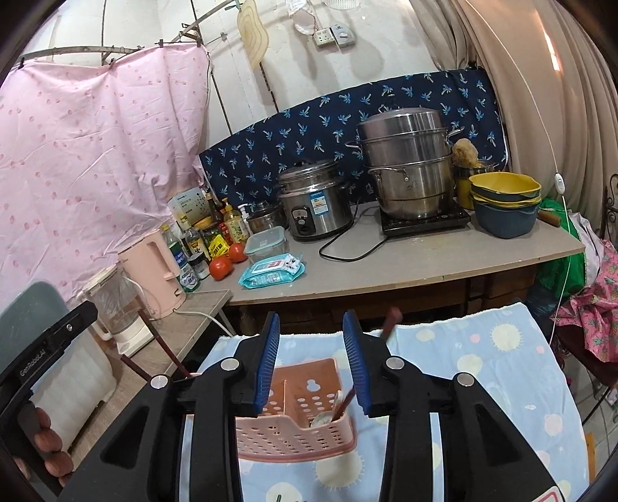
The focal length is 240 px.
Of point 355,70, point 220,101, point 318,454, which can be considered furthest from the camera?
point 220,101

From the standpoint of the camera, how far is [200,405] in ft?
0.18

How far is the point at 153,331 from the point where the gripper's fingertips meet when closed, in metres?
0.21

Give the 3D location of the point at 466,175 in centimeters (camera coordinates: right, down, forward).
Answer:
(53.7, -29.0, 66.6)

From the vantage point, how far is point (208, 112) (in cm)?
105.5

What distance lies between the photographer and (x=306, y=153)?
98.3cm

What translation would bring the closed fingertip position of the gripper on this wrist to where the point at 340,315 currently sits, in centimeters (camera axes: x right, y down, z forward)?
(9.1, 13.4, 59.1)

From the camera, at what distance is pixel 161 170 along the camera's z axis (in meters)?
0.87

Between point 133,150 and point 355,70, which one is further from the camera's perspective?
point 355,70

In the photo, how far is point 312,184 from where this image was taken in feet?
2.55

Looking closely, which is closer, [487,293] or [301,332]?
[487,293]

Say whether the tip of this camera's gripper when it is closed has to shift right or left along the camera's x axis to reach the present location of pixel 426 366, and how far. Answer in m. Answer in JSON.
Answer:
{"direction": "right", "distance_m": 0.185}

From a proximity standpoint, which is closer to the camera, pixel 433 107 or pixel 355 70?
pixel 433 107

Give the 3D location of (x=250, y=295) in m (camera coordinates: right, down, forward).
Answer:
(-0.170, 0.101, 0.655)

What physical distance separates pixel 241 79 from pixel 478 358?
1.41 meters

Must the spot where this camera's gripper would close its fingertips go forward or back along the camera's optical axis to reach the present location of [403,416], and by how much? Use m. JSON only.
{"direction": "back", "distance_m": 0.077}

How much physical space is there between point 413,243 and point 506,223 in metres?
0.28

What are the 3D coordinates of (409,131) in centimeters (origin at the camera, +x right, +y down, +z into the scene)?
(26.2, -34.3, 53.4)

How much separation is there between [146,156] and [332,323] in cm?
102.5

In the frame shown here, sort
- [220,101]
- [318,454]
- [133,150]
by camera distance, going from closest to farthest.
[318,454] → [133,150] → [220,101]

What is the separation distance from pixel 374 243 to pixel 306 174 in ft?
1.05

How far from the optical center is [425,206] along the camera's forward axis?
0.63 meters

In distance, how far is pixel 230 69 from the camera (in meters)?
0.91

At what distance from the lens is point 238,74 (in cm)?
92.5

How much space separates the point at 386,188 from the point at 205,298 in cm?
63.1

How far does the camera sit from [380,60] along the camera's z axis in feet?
2.54

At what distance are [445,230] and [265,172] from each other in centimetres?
83.1
